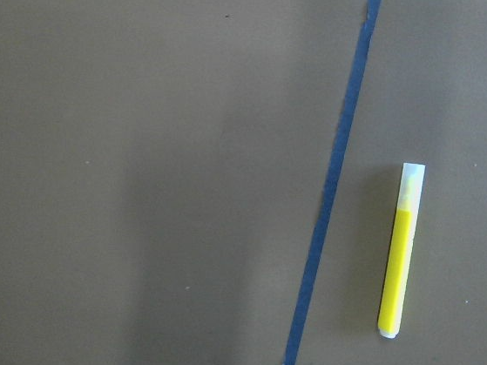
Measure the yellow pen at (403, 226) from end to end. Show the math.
Real size ≈ 13.3 cm
Edges: (386, 337), (414, 164)
Apparent size = √((414 − 386)² + (337 − 164)²) = 175 px
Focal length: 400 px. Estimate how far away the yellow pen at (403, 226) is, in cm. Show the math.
Distance = focal length × real size ÷ apparent size = 400 × 13.3 ÷ 175 = 30.4 cm
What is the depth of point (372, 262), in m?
0.314
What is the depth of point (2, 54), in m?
0.333
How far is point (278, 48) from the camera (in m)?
0.315
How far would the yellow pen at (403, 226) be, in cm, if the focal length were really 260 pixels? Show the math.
Distance = focal length × real size ÷ apparent size = 260 × 13.3 ÷ 175 = 19.8 cm
